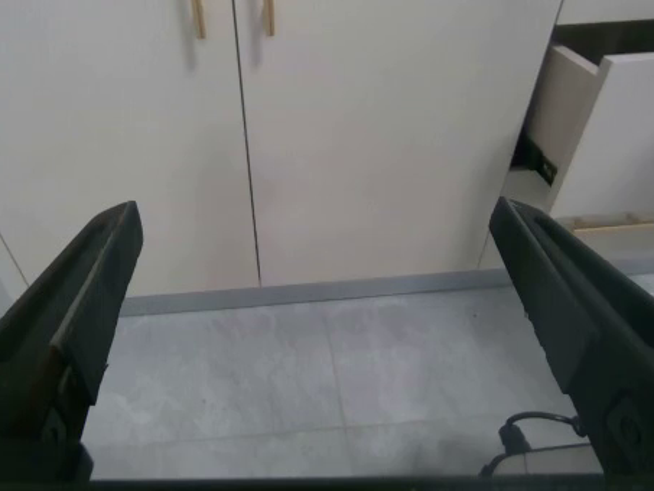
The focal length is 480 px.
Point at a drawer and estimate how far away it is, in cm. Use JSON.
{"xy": [634, 127], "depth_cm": 57.8}
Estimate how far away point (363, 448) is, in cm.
76.5
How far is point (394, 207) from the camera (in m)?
0.77
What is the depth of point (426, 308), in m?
0.96
